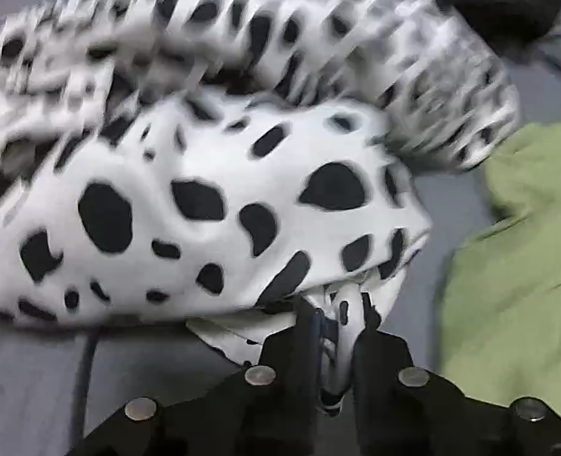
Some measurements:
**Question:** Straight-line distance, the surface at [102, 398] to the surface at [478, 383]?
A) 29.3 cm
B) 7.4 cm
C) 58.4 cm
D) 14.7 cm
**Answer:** D

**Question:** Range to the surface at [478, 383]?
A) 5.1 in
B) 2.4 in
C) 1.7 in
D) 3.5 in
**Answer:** A

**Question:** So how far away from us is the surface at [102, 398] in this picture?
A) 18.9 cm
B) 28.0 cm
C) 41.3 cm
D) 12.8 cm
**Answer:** D

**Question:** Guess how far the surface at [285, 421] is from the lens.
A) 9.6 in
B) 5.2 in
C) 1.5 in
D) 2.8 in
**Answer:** D

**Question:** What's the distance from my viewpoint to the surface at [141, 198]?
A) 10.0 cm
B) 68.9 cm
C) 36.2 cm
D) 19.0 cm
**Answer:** A

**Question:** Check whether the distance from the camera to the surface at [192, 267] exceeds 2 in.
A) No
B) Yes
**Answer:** B

